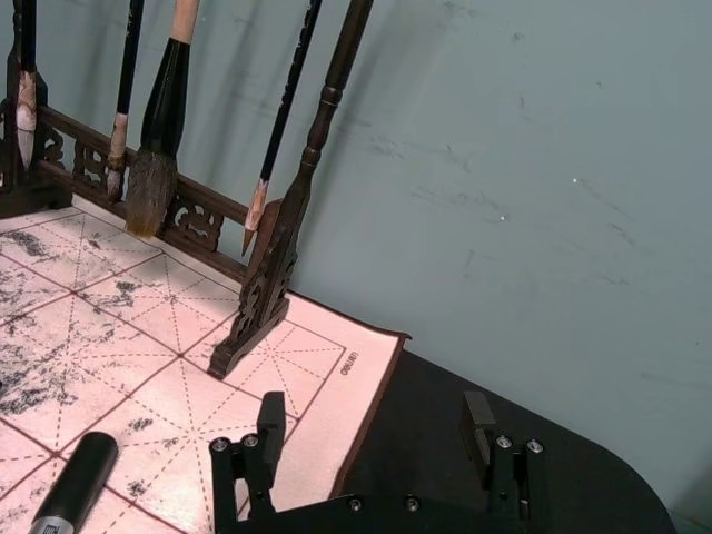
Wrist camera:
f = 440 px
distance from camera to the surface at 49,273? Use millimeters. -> That's 339mm.
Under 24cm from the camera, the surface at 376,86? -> No.
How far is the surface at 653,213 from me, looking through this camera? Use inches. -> The surface at 653,213 sits about 13.5in away.
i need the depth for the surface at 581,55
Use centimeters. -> About 32.2cm from the camera.
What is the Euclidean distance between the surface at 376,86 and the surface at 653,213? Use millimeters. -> The distance is about 244mm.
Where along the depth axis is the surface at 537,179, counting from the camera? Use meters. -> The surface at 537,179 sits about 0.356m away.
